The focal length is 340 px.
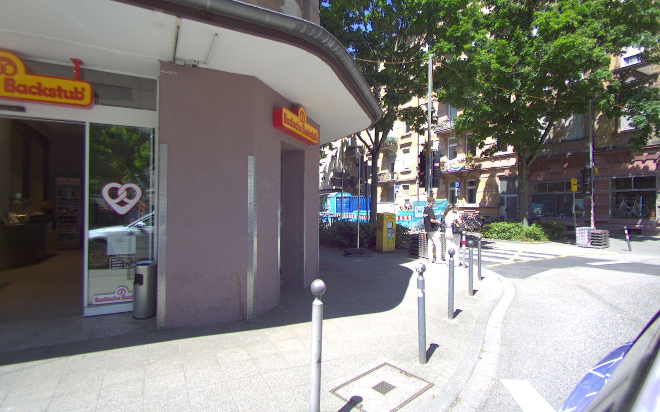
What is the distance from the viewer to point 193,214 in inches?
155

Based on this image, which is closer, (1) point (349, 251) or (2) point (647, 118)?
(1) point (349, 251)

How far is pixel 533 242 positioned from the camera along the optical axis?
15.5 m

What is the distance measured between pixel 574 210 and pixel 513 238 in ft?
23.5

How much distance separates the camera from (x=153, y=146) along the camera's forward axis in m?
3.74

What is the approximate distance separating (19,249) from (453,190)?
28602mm

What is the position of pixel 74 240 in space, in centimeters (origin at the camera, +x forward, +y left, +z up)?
(396, 291, -43)

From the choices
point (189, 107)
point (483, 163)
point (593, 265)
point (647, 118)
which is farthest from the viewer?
point (483, 163)

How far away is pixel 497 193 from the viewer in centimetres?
2499

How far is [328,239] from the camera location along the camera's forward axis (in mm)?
11967

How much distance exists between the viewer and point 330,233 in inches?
464

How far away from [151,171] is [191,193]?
18.3 inches

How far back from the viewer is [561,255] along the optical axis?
10.7 meters

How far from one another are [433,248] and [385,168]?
28.4 m

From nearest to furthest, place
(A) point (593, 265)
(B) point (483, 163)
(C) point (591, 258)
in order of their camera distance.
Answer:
(A) point (593, 265)
(C) point (591, 258)
(B) point (483, 163)

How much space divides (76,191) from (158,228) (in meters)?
1.11

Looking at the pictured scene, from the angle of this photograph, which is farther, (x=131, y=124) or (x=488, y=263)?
(x=488, y=263)

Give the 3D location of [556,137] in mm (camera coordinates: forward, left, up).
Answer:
(21319, -14448, 3892)

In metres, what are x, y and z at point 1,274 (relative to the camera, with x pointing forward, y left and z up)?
(6.24, 5.92, -1.27)

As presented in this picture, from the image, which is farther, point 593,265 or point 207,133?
point 593,265

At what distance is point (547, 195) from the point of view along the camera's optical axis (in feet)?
71.9

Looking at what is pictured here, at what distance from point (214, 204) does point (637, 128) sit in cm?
2240

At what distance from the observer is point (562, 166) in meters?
21.0
